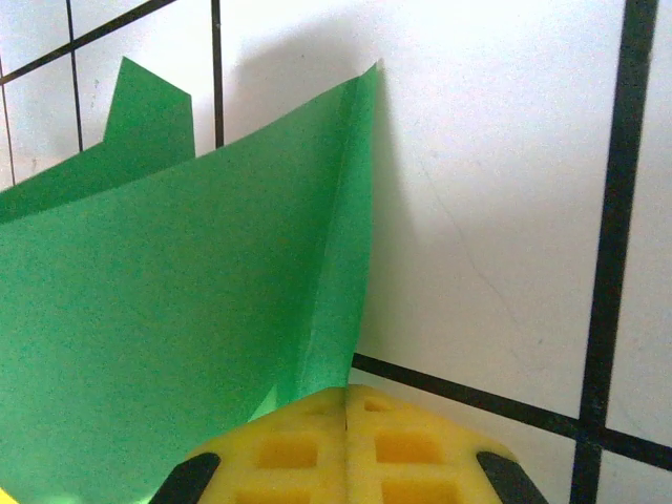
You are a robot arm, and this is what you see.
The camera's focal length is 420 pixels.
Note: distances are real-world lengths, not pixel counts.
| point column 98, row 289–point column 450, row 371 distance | 6.9 cm |
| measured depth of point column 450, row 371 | 8.5 cm |
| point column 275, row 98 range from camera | 10.6 cm |
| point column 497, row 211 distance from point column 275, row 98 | 6.3 cm |
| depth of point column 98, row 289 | 7.1 cm |
